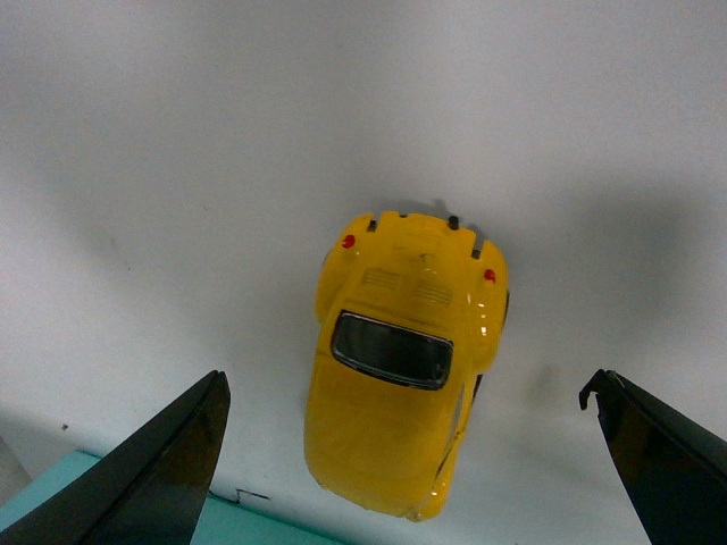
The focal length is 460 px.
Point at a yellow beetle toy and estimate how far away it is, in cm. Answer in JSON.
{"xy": [400, 387], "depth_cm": 9.5}
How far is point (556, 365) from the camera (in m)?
0.12
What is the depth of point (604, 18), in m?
0.08
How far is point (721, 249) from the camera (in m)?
0.10
